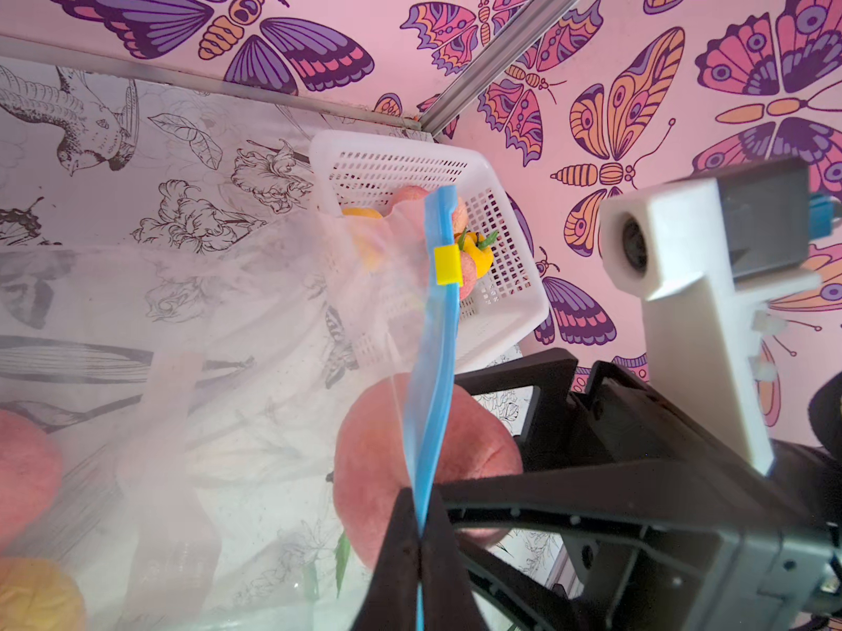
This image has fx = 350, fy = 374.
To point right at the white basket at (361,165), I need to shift 6.6 cm left and 4.3 cm up.
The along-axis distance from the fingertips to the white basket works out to 36.0 cm.
